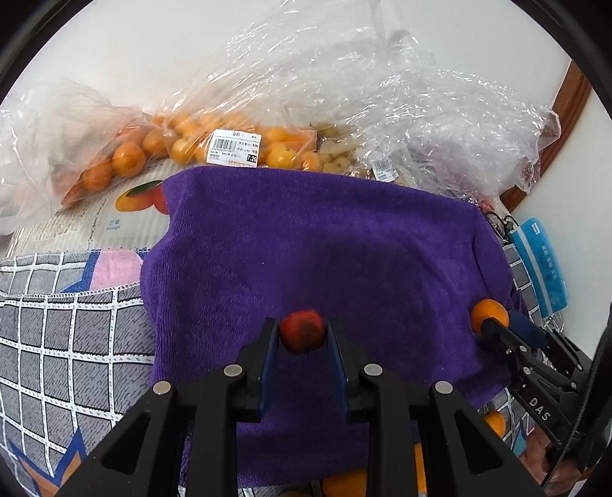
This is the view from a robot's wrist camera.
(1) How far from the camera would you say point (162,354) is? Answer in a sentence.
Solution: Its depth is about 0.091 meters.
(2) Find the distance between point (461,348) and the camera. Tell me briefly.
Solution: Somewhere near 0.163 meters.
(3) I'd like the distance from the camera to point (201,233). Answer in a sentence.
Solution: I'd estimate 0.145 meters.
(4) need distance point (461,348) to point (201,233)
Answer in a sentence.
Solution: I get 0.229 meters.
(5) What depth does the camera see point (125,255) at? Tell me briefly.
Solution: Depth: 0.148 meters.
